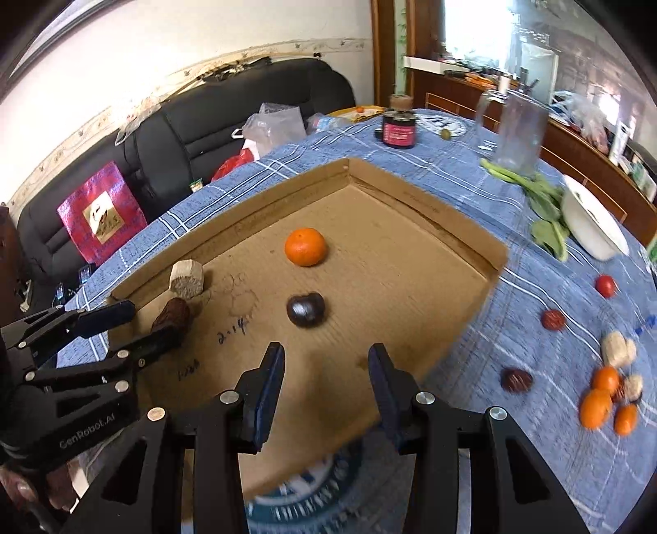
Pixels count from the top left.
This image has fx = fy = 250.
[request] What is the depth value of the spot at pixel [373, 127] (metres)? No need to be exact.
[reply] 0.39 m
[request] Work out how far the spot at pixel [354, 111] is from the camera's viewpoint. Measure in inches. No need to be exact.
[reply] 40 in
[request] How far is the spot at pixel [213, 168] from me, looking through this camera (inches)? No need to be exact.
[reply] 35 in
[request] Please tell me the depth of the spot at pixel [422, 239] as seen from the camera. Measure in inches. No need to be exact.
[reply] 9 in
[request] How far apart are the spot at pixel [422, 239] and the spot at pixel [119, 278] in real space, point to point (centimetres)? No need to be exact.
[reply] 33 cm
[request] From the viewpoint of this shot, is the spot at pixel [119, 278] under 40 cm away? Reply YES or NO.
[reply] YES
